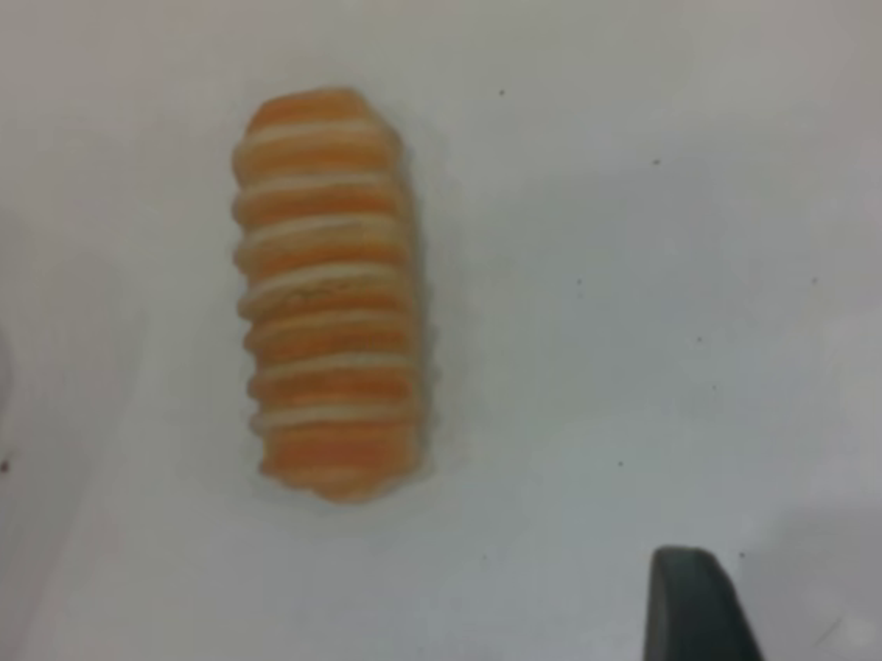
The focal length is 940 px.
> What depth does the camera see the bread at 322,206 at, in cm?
It's roughly 32.1 centimeters from the lens.
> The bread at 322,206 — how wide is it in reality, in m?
Close to 0.060 meters.
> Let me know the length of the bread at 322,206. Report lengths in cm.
It comes to about 14.7 centimeters.
